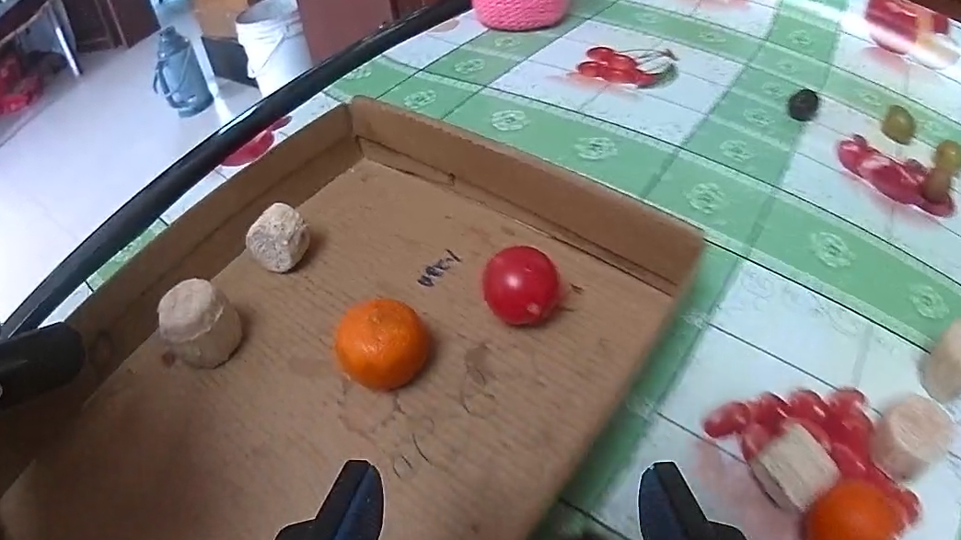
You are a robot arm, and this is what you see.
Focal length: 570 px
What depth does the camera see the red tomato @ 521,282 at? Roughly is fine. Around 204 millimeters.
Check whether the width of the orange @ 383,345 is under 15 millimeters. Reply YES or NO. NO
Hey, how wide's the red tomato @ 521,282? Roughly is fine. Approximately 29 millimeters.
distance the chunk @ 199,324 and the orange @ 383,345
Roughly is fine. Around 79 millimeters, point to point.
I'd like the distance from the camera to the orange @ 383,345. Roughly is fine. Depth: 190 millimeters.
